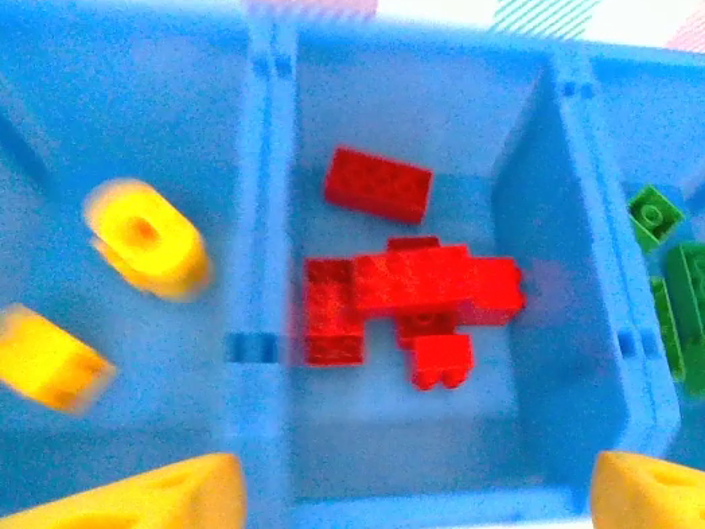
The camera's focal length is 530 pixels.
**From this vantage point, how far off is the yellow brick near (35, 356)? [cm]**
24.6 cm

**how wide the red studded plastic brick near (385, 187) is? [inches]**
1.3 in

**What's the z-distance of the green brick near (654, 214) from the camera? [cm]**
33.3 cm

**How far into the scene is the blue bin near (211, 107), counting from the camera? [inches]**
11.0 in

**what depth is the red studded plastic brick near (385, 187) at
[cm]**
32.6 cm

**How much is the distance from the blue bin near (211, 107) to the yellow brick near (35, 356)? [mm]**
150 mm

